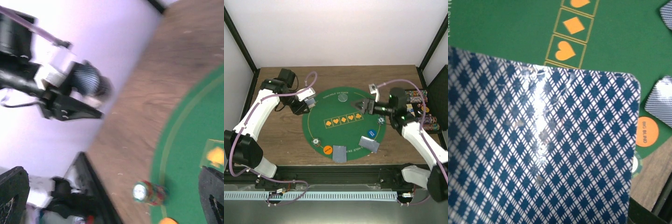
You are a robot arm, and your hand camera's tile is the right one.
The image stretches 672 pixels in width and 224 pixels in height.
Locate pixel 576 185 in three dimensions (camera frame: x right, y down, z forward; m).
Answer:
(0.004, 0.020, 0.049)

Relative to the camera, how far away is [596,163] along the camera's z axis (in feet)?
0.163

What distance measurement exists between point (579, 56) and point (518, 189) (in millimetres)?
272

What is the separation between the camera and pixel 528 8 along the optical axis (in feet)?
0.932

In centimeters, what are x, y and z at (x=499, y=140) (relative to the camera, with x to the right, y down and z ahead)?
(-1.6, 0.7, 4.7)

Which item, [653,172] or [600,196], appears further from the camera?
[653,172]

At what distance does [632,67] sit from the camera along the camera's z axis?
0.307 m

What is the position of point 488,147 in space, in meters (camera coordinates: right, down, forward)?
(-0.018, 0.009, 0.046)

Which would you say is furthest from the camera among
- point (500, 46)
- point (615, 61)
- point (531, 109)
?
point (615, 61)

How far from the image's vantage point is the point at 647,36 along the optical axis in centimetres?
31.3

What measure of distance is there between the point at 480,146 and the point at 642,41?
1.095 ft

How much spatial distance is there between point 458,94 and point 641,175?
12.86 inches

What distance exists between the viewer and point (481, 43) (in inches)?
10.69

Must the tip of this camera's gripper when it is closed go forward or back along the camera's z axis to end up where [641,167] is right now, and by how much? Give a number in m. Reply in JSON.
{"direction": "forward", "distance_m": 0.152}

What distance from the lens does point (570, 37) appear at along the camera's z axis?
0.293m

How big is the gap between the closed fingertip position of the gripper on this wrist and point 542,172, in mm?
50

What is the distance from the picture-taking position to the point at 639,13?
1.023ft

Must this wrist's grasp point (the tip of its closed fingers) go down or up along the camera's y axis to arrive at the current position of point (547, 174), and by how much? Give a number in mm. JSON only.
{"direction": "up", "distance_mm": 19}

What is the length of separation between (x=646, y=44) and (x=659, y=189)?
0.241m

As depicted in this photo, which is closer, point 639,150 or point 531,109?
point 531,109

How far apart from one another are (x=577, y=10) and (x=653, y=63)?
0.500ft

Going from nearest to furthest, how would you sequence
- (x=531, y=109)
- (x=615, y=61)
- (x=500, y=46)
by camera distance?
(x=531, y=109) → (x=500, y=46) → (x=615, y=61)

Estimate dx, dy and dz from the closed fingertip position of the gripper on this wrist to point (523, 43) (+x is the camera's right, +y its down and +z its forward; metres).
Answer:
(-0.051, -0.142, 0.187)

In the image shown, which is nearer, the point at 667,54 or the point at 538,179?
the point at 538,179

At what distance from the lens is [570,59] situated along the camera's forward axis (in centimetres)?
29.2

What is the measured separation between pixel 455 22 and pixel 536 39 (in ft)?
0.414

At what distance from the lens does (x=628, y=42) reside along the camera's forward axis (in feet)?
1.009
